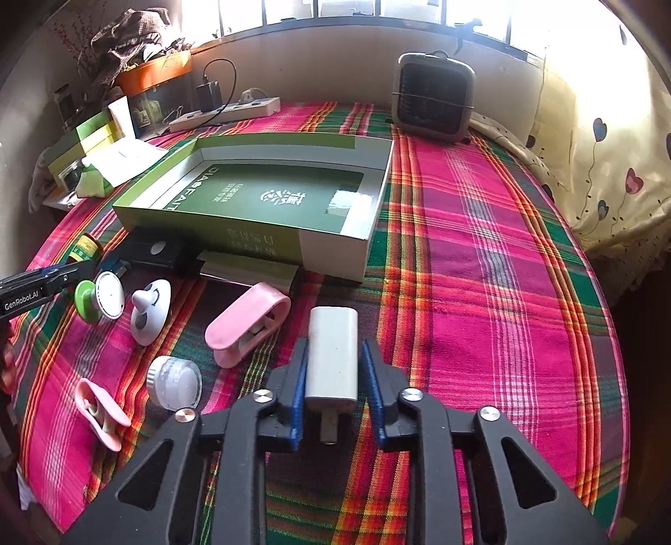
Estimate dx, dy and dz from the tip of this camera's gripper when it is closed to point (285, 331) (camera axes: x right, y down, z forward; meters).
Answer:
(-0.027, -0.009, 0.007)

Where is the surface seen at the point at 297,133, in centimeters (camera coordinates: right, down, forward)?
(-3.7, -15.4, 23.5)

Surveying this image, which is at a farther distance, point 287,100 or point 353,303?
point 287,100

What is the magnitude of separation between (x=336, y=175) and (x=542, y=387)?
243mm

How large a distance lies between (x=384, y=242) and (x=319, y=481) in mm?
151

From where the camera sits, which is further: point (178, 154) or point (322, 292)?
point (178, 154)

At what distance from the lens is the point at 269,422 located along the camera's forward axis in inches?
2.77

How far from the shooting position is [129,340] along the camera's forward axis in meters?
0.13

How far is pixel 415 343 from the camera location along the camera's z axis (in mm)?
131

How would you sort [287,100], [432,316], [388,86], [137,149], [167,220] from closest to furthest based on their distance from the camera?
[432,316], [167,220], [137,149], [388,86], [287,100]

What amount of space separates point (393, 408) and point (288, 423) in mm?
33

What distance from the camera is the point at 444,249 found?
17.4 cm

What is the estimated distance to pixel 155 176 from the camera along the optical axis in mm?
215

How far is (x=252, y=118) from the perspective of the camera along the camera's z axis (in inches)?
16.06

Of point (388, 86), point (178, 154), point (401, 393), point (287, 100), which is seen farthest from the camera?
point (287, 100)

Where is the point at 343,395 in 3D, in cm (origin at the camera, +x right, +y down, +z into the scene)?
(0.4, 4.3, 9.0)

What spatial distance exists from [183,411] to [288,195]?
0.19 metres

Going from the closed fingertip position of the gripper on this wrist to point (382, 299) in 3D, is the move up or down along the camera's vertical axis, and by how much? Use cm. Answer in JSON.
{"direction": "up", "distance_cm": 2.6}

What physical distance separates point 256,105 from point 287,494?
0.54 meters

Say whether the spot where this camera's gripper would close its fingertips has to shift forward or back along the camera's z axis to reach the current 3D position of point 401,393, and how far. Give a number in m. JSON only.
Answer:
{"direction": "back", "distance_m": 0.051}

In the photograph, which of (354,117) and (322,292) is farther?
(354,117)

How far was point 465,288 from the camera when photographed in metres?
0.15

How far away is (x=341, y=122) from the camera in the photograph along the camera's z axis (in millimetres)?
364

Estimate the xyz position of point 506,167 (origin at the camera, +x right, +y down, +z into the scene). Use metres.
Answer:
(0.249, -0.163, 0.284)

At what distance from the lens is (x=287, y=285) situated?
14.4 cm

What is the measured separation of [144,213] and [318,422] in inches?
7.93

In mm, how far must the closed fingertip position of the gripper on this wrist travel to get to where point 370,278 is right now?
53
